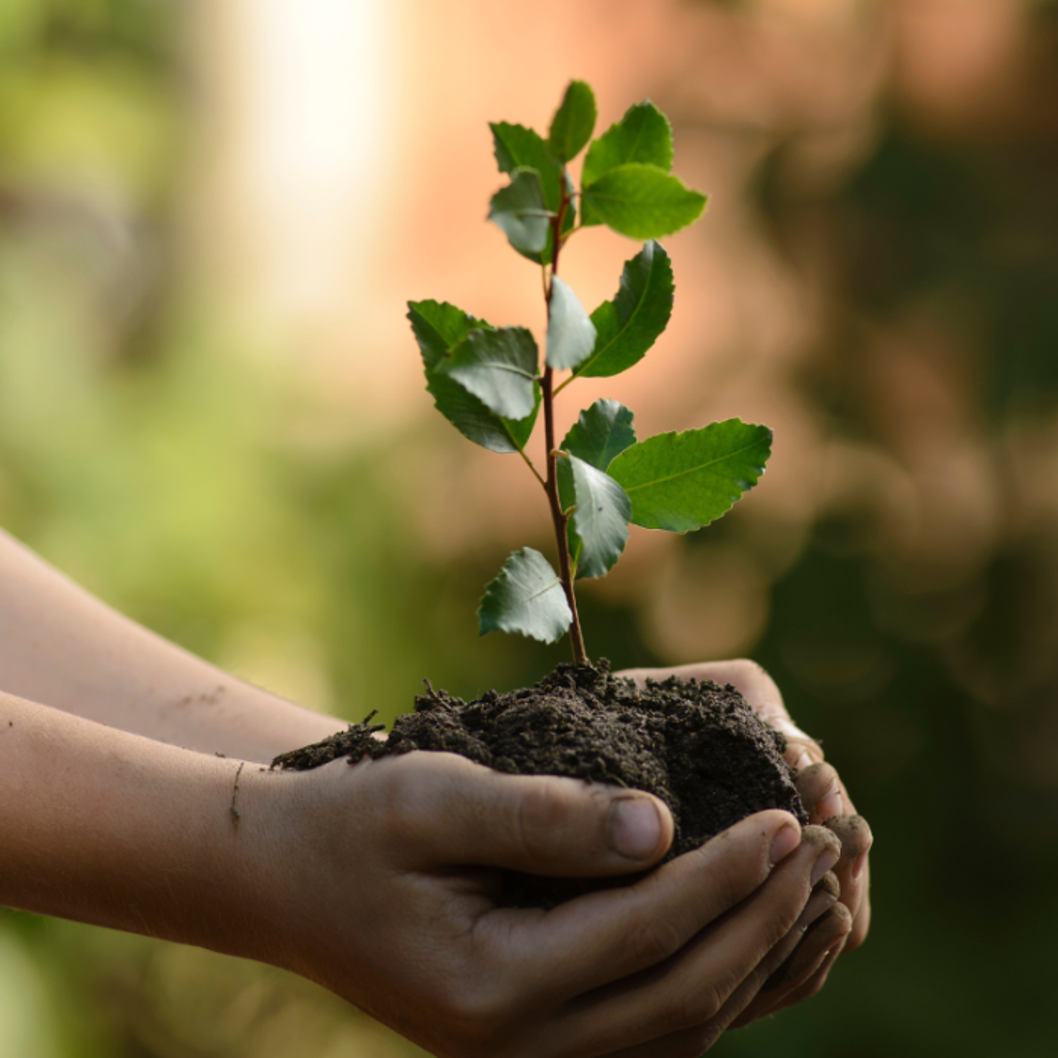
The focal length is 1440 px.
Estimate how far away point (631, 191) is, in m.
0.357
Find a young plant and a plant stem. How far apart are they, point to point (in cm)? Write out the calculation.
Young plant: at (581, 348), depth ≈ 35.3 cm
Plant stem: at (553, 457), depth ≈ 37.8 cm
Difference across the image ≈ 2.6 cm
Depth difference = 37.8 - 35.3 = 2.5 cm
Total distance = √(difference across the image² + depth difference²) = √(2.6² + 2.5²) = 3.6 cm
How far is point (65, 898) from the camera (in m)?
0.389
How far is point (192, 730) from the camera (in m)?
0.460
